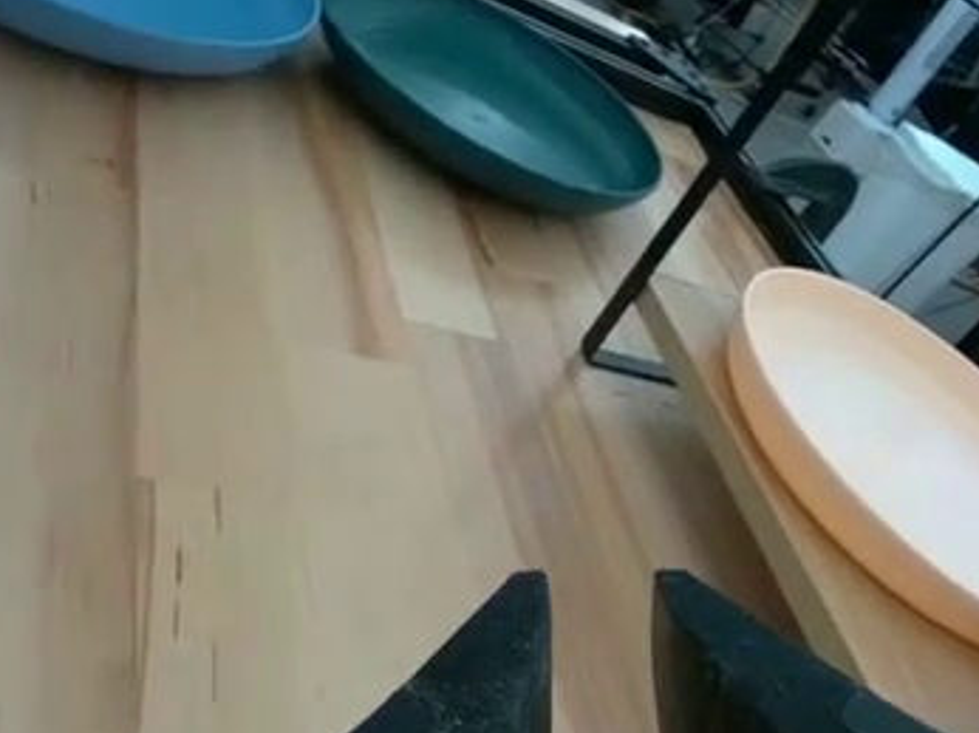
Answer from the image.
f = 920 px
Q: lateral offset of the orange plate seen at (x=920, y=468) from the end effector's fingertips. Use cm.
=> right by 13.9
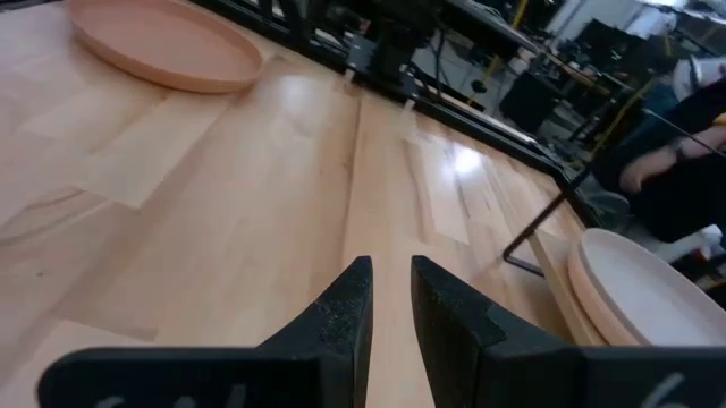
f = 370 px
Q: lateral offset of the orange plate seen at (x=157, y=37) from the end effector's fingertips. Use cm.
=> left by 23.7
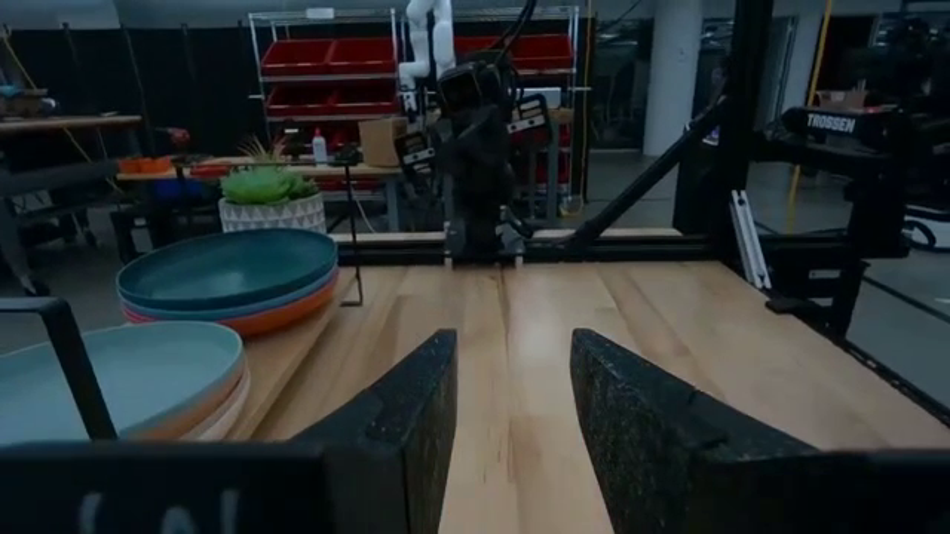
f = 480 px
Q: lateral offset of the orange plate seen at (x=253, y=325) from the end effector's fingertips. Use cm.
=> left by 20.3
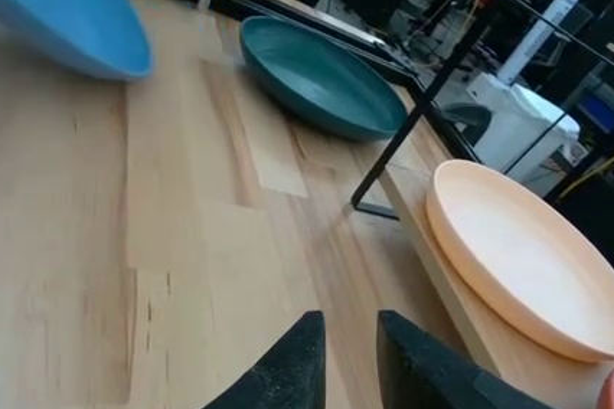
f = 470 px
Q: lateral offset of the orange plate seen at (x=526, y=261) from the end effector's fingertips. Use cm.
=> right by 14.7
